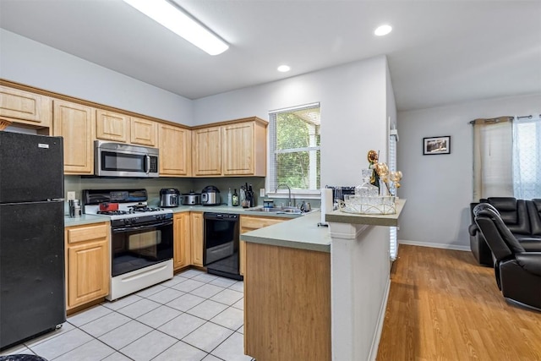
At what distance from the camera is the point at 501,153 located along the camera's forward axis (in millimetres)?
4324

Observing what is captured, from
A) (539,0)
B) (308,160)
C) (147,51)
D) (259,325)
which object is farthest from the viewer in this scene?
(308,160)

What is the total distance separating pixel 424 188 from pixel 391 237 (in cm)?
222

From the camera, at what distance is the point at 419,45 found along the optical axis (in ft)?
8.76

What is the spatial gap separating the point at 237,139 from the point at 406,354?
3005 mm

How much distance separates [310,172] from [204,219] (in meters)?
1.63

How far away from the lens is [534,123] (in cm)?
418

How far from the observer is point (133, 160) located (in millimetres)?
3242

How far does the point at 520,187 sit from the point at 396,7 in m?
4.16

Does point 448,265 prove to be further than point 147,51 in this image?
Yes

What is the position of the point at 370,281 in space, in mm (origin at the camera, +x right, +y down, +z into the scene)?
(721, 730, 1789)

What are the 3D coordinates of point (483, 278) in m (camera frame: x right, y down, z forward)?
(2.82, 1.30, 3.30)

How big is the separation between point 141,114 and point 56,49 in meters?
1.05

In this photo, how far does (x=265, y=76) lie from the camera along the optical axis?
137 inches

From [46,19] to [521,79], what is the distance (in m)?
5.86

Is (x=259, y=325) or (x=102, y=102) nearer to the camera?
(x=259, y=325)

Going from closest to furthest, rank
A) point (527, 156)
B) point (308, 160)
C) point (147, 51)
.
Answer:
point (147, 51), point (308, 160), point (527, 156)

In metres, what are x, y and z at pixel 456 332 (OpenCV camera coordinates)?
(1.60, 1.31, 2.13)

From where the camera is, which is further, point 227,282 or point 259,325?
point 227,282

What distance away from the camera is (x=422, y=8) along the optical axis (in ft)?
6.87

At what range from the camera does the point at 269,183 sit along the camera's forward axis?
375cm

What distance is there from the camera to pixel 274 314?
5.18ft

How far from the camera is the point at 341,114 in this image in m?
3.12
